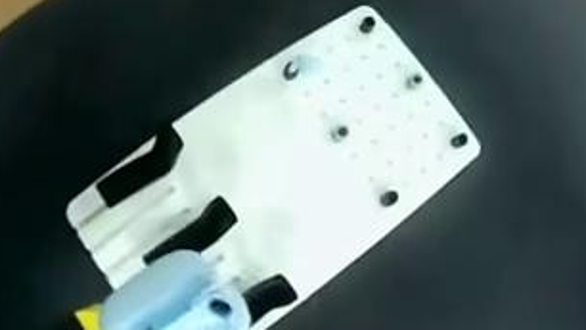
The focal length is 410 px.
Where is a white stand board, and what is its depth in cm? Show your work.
Position in the image: (326, 150)
Edges: (211, 98), (338, 271)
Apparent size = sqrt((338 - 211)^2 + (271 - 98)^2) = 215 px
Actual size: about 15.9 cm
Distance from the camera = focal length * actual size / apparent size = 410 * 15.9 / 215 = 30.3 cm
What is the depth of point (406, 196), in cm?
30.3
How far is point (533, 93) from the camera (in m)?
0.34
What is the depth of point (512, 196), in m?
0.32
